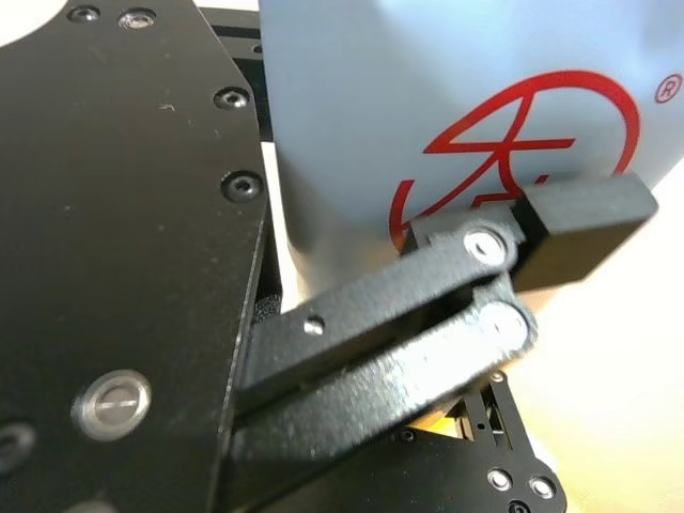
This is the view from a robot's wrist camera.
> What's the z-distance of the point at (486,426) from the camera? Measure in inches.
approximately 5.1 inches
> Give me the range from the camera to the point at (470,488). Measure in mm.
approximately 107 millimetres
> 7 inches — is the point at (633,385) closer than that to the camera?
no
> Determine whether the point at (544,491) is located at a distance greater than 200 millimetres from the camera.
no
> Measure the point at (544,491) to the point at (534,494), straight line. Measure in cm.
approximately 0.3 centimetres
